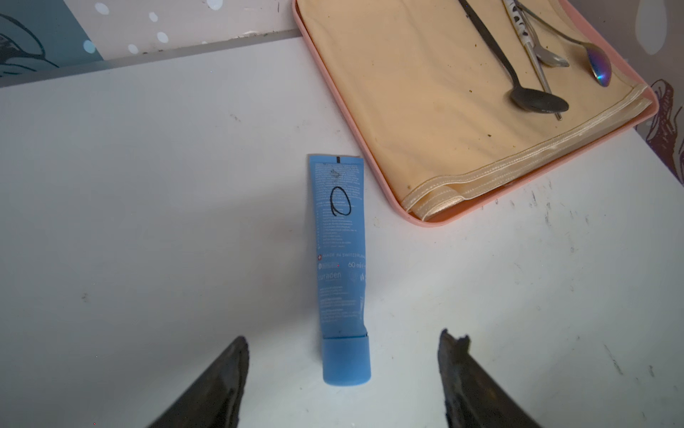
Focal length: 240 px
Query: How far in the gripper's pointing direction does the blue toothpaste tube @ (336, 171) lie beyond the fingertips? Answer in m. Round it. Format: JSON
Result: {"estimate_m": 0.12}
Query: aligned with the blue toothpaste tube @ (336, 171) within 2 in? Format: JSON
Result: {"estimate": true}
